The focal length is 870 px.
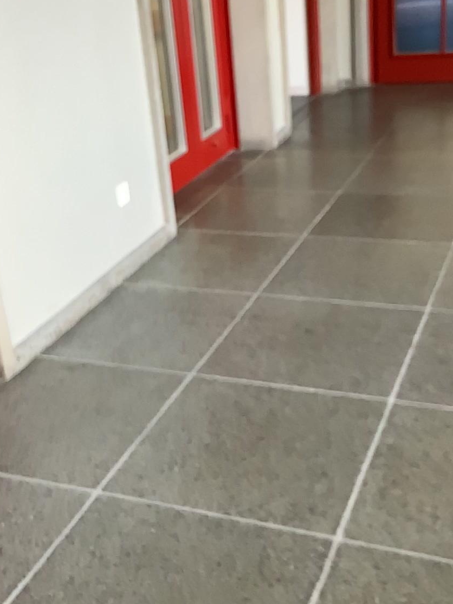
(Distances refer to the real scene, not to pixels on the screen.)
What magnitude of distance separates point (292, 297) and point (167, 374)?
0.73 metres

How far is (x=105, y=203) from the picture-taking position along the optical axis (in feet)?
12.3

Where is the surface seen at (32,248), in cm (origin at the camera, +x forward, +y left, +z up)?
(325, 72, 20)

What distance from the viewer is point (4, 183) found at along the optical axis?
10.0ft

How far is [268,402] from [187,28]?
9.28 ft

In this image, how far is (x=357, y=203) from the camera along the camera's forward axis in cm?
451

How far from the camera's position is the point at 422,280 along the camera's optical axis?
11.7 feet

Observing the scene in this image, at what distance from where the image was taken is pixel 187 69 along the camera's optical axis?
16.2 feet

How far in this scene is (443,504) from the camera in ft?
7.56

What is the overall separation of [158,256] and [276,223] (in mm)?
642

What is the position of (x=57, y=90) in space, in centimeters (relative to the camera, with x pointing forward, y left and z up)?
(333, 65, 81)

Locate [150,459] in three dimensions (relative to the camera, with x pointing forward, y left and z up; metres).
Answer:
(2.59, 0.23, -0.47)

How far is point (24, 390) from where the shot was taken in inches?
120

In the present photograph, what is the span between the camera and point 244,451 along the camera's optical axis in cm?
259

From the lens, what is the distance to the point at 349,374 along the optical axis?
2948 mm
